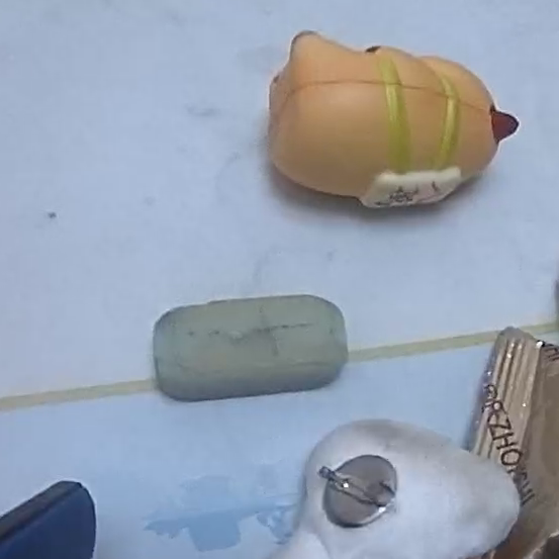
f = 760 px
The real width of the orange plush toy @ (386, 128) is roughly 4.4 centimeters.
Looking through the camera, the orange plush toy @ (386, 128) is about 19.8 centimeters away.
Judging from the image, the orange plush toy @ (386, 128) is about 6.7 centimeters long.
